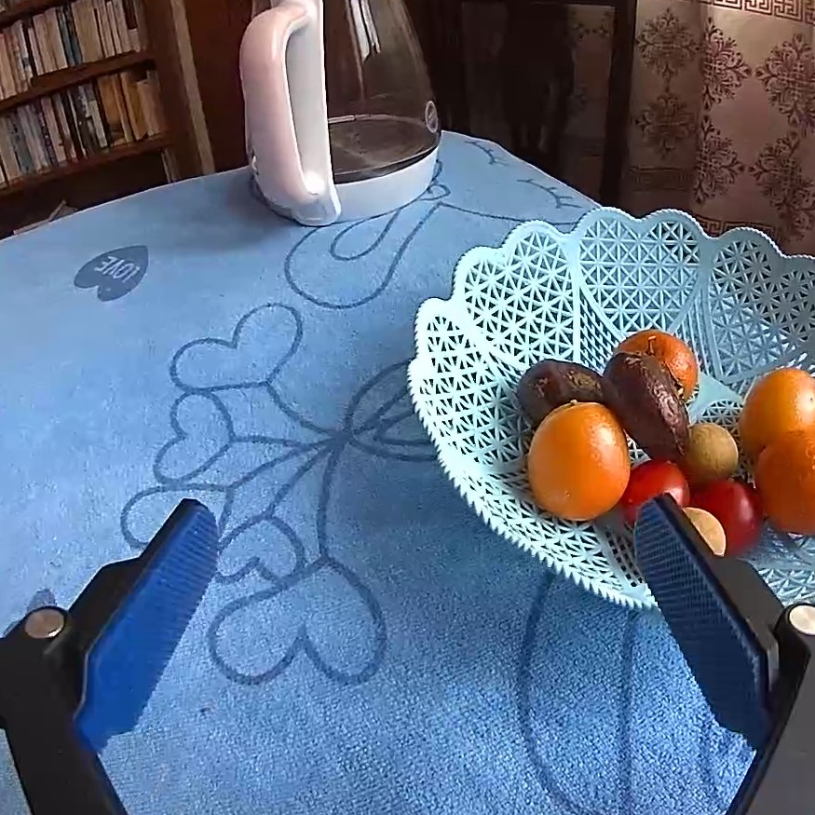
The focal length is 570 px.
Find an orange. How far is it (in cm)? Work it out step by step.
Location: (578, 468)
Opposite edges: (578, 402), (578, 520)
Size in the image = 520 - 402 = 118 px
Actual size ≈ 4.1 cm
Distance from the camera = focal length · actual size / size in the image = 570 · 4.1 / 118 = 19.8 cm
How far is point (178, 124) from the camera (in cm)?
148.6
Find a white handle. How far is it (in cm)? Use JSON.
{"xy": [283, 85], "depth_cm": 30.1}
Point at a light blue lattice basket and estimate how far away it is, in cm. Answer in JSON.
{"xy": [754, 307], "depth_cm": 25.8}
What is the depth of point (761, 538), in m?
0.17
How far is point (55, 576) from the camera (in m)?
0.19
